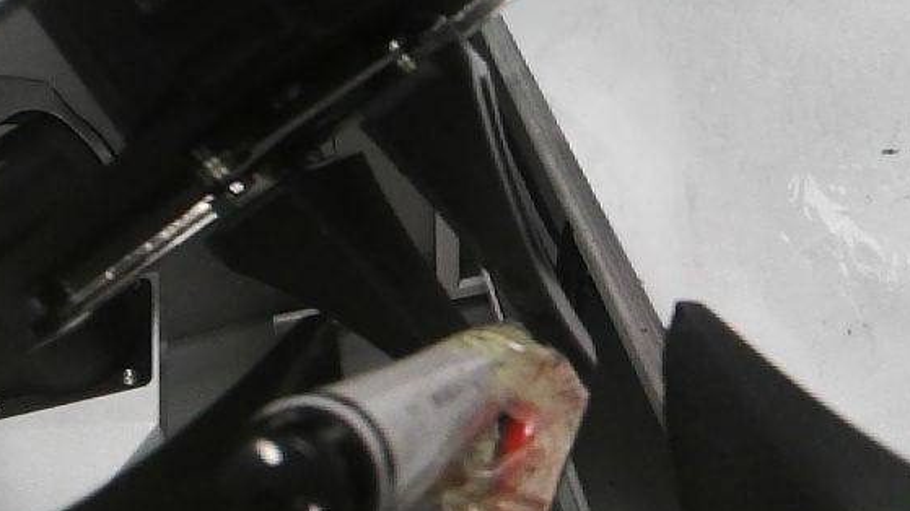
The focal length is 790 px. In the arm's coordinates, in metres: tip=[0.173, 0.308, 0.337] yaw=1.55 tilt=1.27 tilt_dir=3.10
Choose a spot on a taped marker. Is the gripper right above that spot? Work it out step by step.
Taped marker: at (435, 402)
Where the gripper would land: (511, 365)
Gap right in the image ≈ -0.010 m
Gap up in the image ≈ -0.021 m
Image right, in the arm's axes = (cos(yaw), sin(yaw)) = (cos(1.55), sin(1.55)) = (0.021, 1.000)
Image up, in the arm's axes = (-sin(yaw), cos(yaw)) = (-1.000, 0.021)
Move = gap right × image right + gap up × image up = -0.010 × (0.021, 1.000) + (-0.021) × (-1.000, 0.021) = (0.021, -0.010) m
Goal = tip + move = (0.173, 0.308) + (0.021, -0.010) = (0.194, 0.298) m
Distance to move = √(0.021² + (-0.010)²) = 0.023 m
Lined up (within 0.02 m)? 0.023 ≥ 0.02, so no
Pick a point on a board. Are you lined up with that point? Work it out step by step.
Board: at (826, 21)
Where the gripper would land: (511, 365)
Gap right in the image ≈ 0.158 m
Gap up in the image ≈ 0.257 m
Image right, in the arm's axes = (cos(yaw), sin(yaw)) = (cos(1.55), sin(1.55)) = (0.021, 1.000)
Image up, in the arm's axes = (-sin(yaw), cos(yaw)) = (-1.000, 0.021)
Move = gap right × image right + gap up × image up = 0.158 × (0.021, 1.000) + 0.257 × (-1.000, 0.021) = (-0.254, 0.163) m
Goal = tip + move = (0.173, 0.308) + (-0.254, 0.163) = (-0.081, 0.471) m
Distance to move = √((-0.254)² + 0.163²) = 0.302 m
Lined up (within 0.02 m)? 0.302 ≥ 0.02, so no
